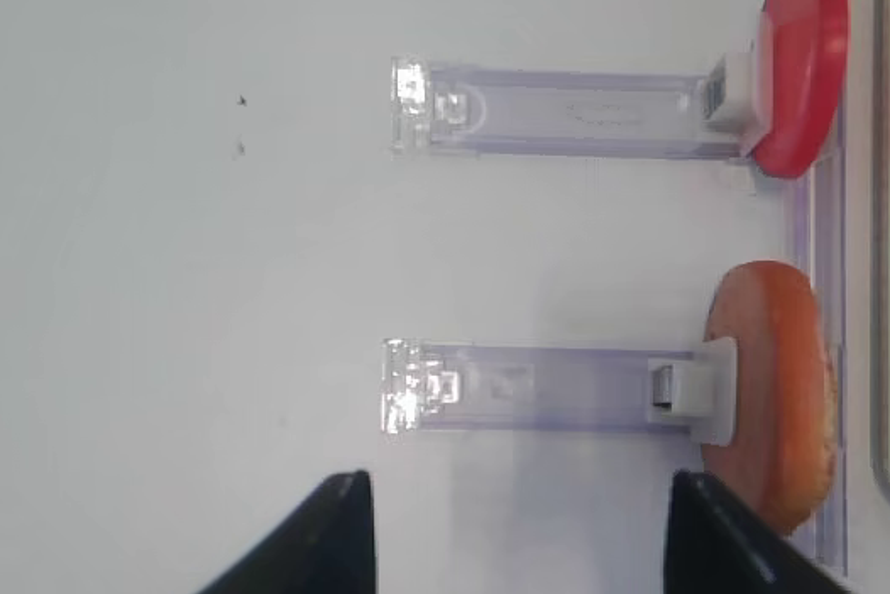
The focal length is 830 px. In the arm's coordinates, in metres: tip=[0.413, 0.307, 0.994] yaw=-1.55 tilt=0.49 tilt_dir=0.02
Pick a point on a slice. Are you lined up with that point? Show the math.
Slice: at (777, 464)
Spot straight below the gripper: (512, 443)
Error right in the picture ~ 0.079 m
Error up in the picture ~ -0.003 m
Picture right, in the arm's axes = (cos(yaw), sin(yaw)) = (cos(-1.55), sin(-1.55)) = (0.021, -1.000)
Picture up, in the arm's axes = (-sin(yaw), cos(yaw)) = (1.000, 0.021)
Move = error right * picture right + error up * picture up = 0.079 * (0.021, -1.000) + (-0.003) * (1.000, 0.021) = (-0.001, -0.079) m
New position = tip + move = (0.413, 0.307) + (-0.001, -0.079) = (0.412, 0.228) m
Distance to move = sqrt((-0.001)**2 + (-0.079)**2) = 0.079 m
Lined up (within 0.02 m)? 0.079 >= 0.02, so no
